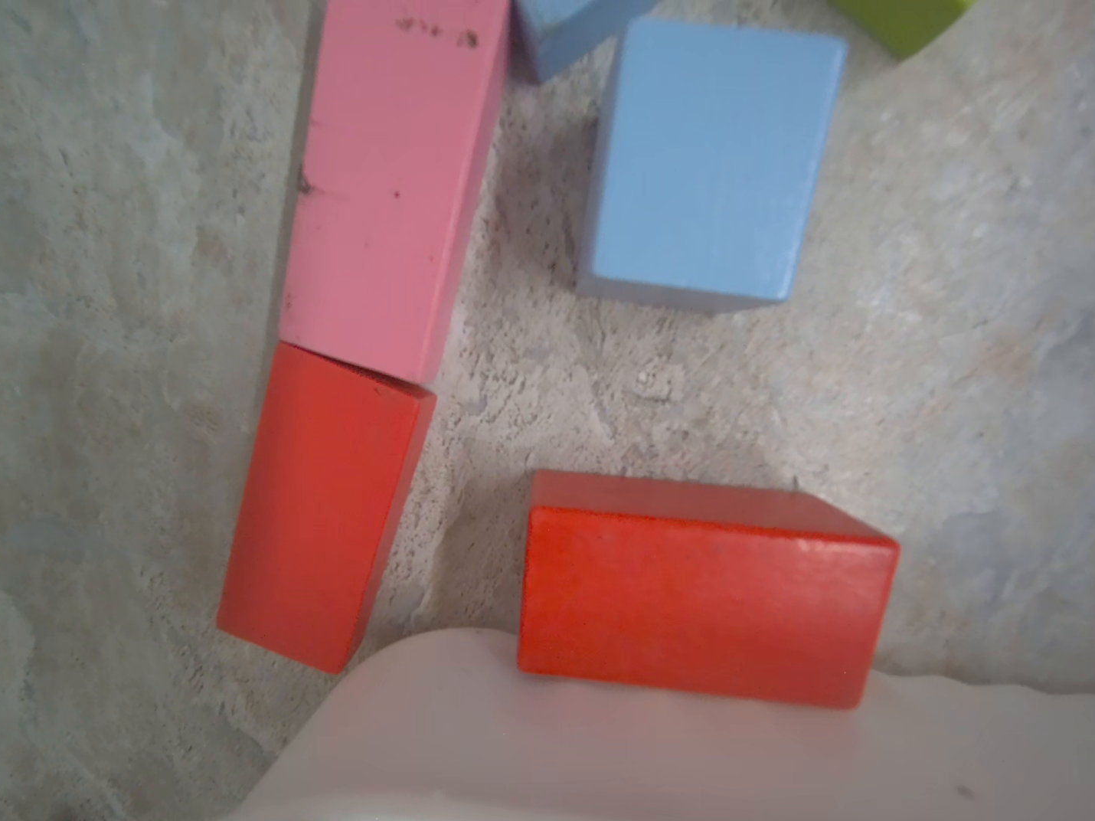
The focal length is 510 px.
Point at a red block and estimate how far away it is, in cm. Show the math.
Pixel: (699, 588)
Endpoints: (526, 567), (885, 607)
Size in the image = sqrt((885 - 526)^2 + (607 - 567)^2) = 361 px
True size ≈ 5.7 cm
Depth = focal length * true size / size in the image = 510 * 5.7 / 361 = 8.1 cm
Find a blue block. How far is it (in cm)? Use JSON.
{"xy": [720, 100], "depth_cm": 6.9}
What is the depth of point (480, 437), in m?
0.107
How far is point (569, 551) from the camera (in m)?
0.082
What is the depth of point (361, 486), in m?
0.098
